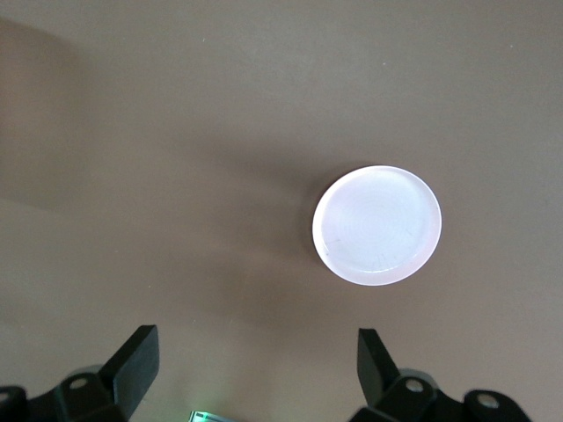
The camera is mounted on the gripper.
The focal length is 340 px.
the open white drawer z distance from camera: Not found
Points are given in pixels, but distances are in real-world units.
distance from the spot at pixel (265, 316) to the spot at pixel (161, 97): 14.8 inches
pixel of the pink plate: (376, 226)
